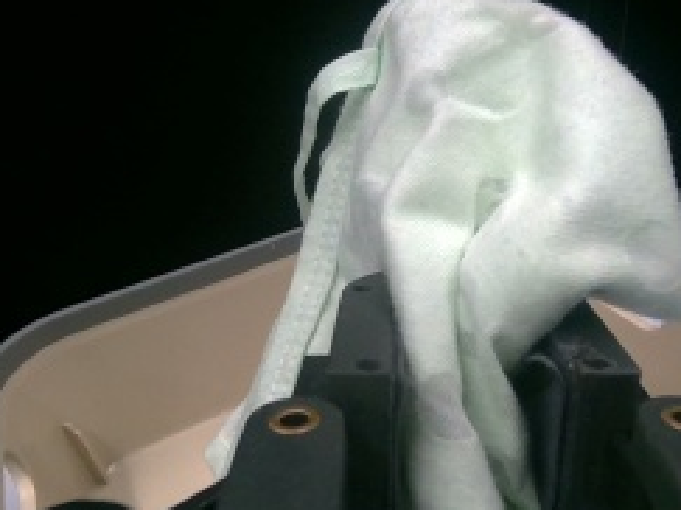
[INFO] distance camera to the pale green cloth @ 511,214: 8.2cm
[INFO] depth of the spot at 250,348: 32.6cm
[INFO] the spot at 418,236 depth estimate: 8.8cm
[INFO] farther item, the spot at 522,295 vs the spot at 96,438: the spot at 96,438
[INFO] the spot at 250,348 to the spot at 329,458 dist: 27.0cm
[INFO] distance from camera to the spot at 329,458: 6.1cm
